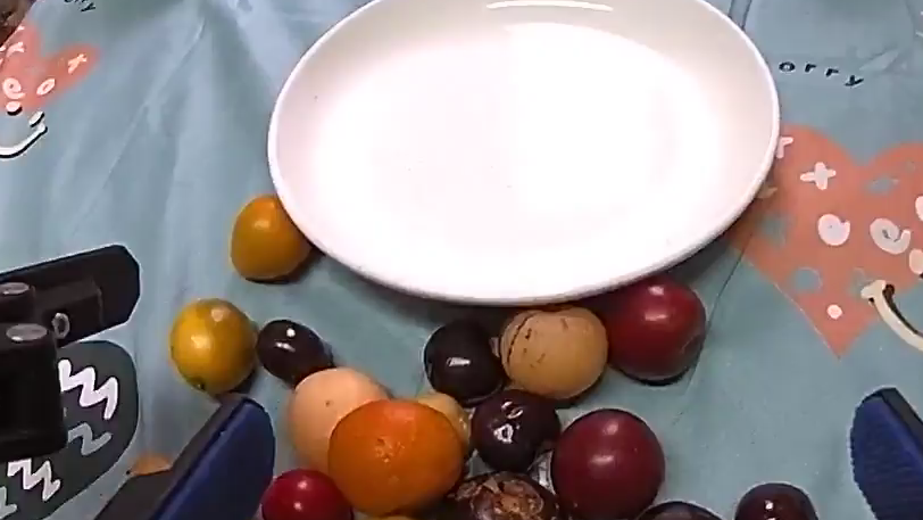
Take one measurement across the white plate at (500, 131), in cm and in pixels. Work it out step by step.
Real size ≈ 24.9 cm
Edges: (268, 158), (776, 108)
Apparent size = √((776 - 268)² + (158 - 108)²) = 510 px
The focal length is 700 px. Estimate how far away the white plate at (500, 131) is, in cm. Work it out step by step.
Distance from the camera = focal length × real size / apparent size = 700 × 24.9 / 510 = 34.2 cm
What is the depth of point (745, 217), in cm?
32.5
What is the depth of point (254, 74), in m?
0.41
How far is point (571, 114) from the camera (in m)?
0.37
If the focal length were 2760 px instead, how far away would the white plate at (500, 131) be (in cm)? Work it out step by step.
Distance from the camera = focal length × real size / apparent size = 2760 × 24.9 / 510 = 134.8 cm
